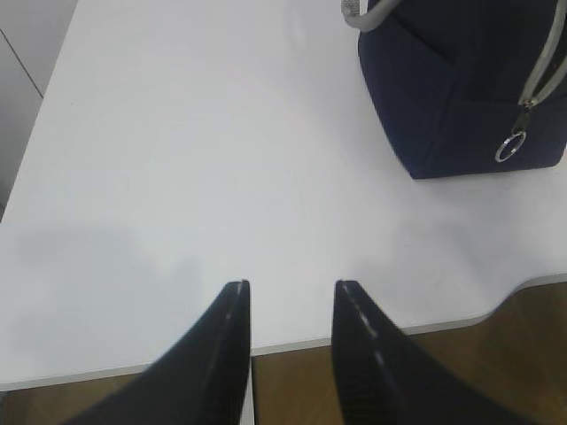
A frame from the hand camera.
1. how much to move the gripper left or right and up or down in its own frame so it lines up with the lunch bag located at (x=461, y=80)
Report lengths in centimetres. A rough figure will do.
In the gripper frame, pointing the fingers straight at the lunch bag located at (x=461, y=80) calls for a shift of 13 cm right and 4 cm up.
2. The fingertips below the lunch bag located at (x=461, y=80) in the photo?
Yes.
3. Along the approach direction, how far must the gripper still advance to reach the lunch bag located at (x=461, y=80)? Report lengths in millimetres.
The lunch bag located at (x=461, y=80) is 233 mm ahead.
